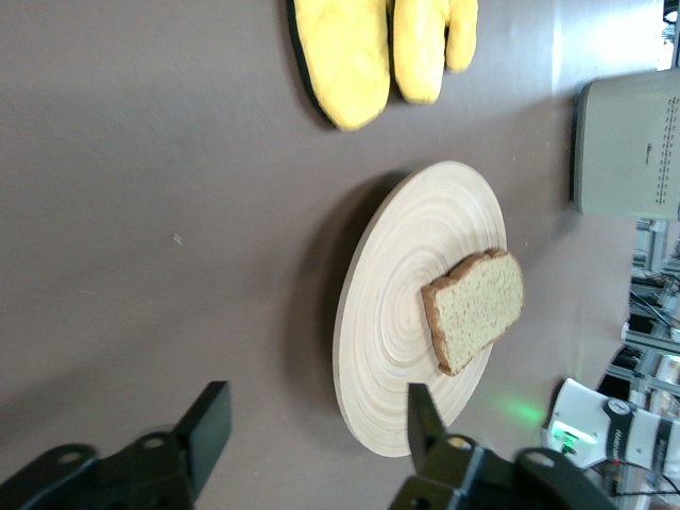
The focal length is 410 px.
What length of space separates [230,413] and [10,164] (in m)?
0.160

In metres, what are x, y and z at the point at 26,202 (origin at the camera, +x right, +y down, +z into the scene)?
(-0.157, -0.028, 0.202)

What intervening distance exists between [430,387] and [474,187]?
0.752 ft

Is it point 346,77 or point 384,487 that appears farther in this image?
point 384,487

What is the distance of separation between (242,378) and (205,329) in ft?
0.176

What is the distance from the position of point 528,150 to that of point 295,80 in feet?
1.472

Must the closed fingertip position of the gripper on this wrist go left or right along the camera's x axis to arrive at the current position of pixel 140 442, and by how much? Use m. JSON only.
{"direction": "left", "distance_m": 0.045}

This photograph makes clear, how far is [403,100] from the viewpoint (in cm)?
39.6

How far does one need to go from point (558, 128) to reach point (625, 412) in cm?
60.9

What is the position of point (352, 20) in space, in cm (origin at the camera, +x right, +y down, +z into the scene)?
(0.7, -18.2, 31.2)

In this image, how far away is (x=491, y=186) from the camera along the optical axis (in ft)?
1.818

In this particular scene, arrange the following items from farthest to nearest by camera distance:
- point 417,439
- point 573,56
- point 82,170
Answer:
point 573,56 > point 82,170 > point 417,439

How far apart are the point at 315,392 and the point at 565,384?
0.820 m

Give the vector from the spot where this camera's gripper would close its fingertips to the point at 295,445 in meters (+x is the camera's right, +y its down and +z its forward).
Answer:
(-0.031, 0.102, 0.197)

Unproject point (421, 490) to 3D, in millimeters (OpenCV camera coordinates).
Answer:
(16, 49, 86)

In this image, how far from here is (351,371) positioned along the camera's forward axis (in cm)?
35.2

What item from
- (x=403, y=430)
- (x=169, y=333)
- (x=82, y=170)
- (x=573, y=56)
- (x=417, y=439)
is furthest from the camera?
(x=573, y=56)

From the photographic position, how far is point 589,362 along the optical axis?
1124 millimetres

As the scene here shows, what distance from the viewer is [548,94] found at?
646 millimetres

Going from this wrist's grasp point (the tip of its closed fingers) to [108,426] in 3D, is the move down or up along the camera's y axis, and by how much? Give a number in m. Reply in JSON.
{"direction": "down", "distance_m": 0.038}

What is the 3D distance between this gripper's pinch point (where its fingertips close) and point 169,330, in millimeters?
143

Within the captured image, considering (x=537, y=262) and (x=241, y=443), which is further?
(x=537, y=262)

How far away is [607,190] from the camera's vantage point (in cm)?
73.9

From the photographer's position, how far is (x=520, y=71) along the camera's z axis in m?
0.565

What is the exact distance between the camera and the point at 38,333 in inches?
8.41

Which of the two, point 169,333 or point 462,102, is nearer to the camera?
point 169,333

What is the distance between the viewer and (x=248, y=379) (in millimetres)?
314
